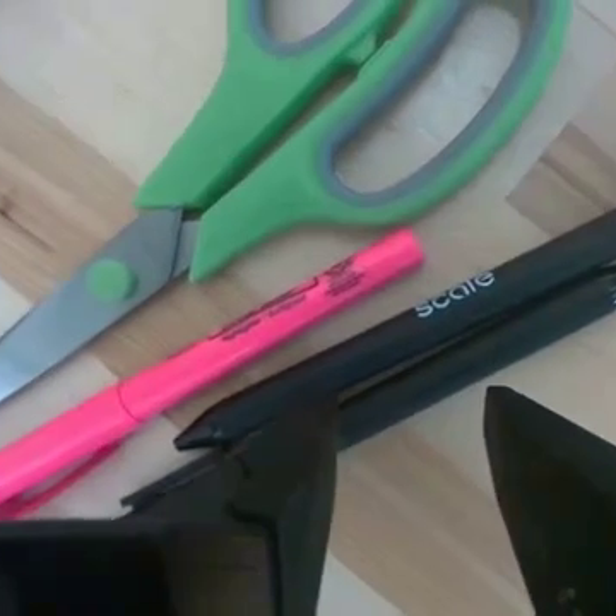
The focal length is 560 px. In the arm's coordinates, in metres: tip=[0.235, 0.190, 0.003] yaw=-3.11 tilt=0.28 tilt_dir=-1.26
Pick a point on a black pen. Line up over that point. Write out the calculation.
Black pen: pixel (497, 293)
Spot straight below the gripper: (412, 391)
Gap right in the picture ≈ 0.018 m
Gap up in the picture ≈ 0.021 m
Picture right, in the arm's axes = (cos(yaw), sin(yaw)) = (cos(-3.11), sin(-3.11)) = (-1.000, -0.032)
Picture up, in the arm's axes = (-sin(yaw), cos(yaw)) = (0.032, -1.000)
Move = gap right * picture right + gap up * picture up = 0.018 * (-1.000, -0.032) + 0.021 * (0.032, -1.000) = (-0.017, -0.022) m
New position = tip + move = (0.235, 0.190) + (-0.017, -0.022) = (0.218, 0.168) m
Length of the move = sqrt((-0.017)^2 + (-0.022)^2) = 0.028 m
Lined up before the move (within 0.02 m)? 0.028 >= 0.02, so no
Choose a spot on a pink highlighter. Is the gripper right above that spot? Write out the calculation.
Pink highlighter: pixel (204, 370)
Spot straight below the gripper: (412, 391)
Gap right in the picture ≈ -0.046 m
Gap up in the picture ≈ 0.004 m
Picture right, in the arm's axes = (cos(yaw), sin(yaw)) = (cos(-3.11), sin(-3.11)) = (-1.000, -0.032)
Picture up, in the arm's axes = (-sin(yaw), cos(yaw)) = (0.032, -1.000)
Move = gap right * picture right + gap up * picture up = -0.046 * (-1.000, -0.032) + 0.004 * (0.032, -1.000) = (0.046, -0.003) m
New position = tip + move = (0.235, 0.190) + (0.046, -0.003) = (0.281, 0.187) m
Length of the move = sqrt(0.046^2 + (-0.003)^2) = 0.046 m
Lined up (within 0.02 m)? 0.046 >= 0.02, so no
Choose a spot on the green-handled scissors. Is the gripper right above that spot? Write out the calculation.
Green-handled scissors: pixel (322, 118)
Spot straight below the gripper: (412, 391)
Gap right in the picture ≈ -0.019 m
Gap up in the picture ≈ 0.058 m
Picture right, in the arm's axes = (cos(yaw), sin(yaw)) = (cos(-3.11), sin(-3.11)) = (-1.000, -0.032)
Picture up, in the arm's axes = (-sin(yaw), cos(yaw)) = (0.032, -1.000)
Move = gap right * picture right + gap up * picture up = -0.019 * (-1.000, -0.032) + 0.058 * (0.032, -1.000) = (0.021, -0.057) m
New position = tip + move = (0.235, 0.190) + (0.021, -0.057) = (0.256, 0.133) m
Length of the move = sqrt(0.021^2 + (-0.057)^2) = 0.061 m
Lined up (within 0.02 m)? 0.061 >= 0.02, so no
